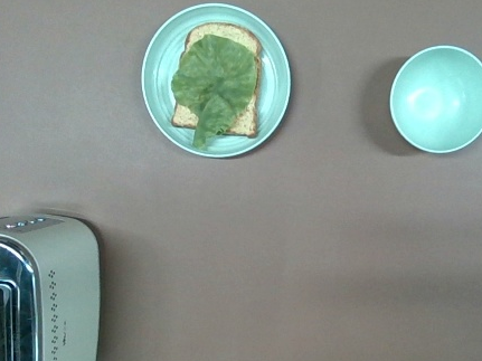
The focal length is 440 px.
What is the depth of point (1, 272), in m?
0.460
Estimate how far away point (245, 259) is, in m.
0.643
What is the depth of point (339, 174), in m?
0.626
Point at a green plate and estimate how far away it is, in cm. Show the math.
Position in the image: (160, 65)
Opposite edges: (216, 3), (216, 157)
Span in the image = 157 - 3 = 154 px
Physical span: about 20.1 cm
Distance = focal length * physical span / span in the image = 440 * 20.1 / 154 = 57.4 cm
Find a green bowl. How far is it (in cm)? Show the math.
Position in the image: (441, 91)
Opposite edges: (442, 46), (442, 152)
Span in the image = 152 - 46 = 106 px
Physical span: about 13.5 cm
Distance = focal length * physical span / span in the image = 440 * 13.5 / 106 = 56.0 cm
